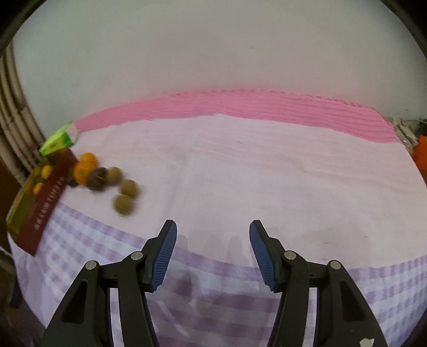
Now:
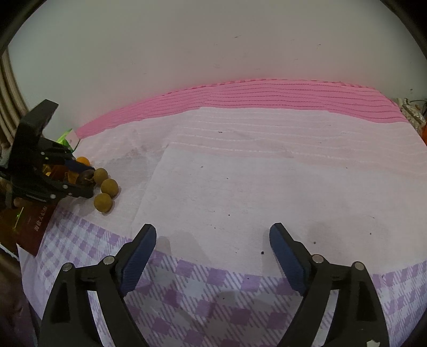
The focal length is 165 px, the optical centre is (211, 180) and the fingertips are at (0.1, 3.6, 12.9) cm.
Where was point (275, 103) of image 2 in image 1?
[286, 117]
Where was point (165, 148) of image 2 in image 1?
[183, 152]
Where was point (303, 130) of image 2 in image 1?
[313, 147]
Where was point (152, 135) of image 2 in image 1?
[167, 138]
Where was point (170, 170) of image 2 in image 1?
[190, 174]
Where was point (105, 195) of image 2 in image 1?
[126, 197]
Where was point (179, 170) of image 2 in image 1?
[199, 175]
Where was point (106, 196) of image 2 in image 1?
[127, 197]
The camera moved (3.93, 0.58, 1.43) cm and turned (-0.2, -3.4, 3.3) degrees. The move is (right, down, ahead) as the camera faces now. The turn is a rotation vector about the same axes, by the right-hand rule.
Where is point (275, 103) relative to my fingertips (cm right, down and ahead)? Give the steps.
Match in image 1: (286, 117)
Lens distortion: too large to triangulate
Depth by eye: about 25.0 cm
Right of the camera: about 11.1 cm
Down from the camera: about -13.4 cm
From the fingertips = (right, down, depth) - fingertips = (11.1, -13.4, 25.0) - (0.1, 3.6, 12.9) = (11.0, -17.0, 12.1) cm
Between the fingers? no
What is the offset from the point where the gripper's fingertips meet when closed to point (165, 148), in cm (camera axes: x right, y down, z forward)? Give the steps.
Match in image 1: (183, 152)
Lens distortion: too large to triangulate
Depth by eye: about 23.1 cm
Right of the camera: about -6.8 cm
Down from the camera: about -4.6 cm
From the fingertips = (right, down, depth) - fingertips = (-6.8, -4.6, 23.1) - (0.1, 3.6, 12.9) = (-6.9, -8.2, 10.2) cm
Between the fingers? no
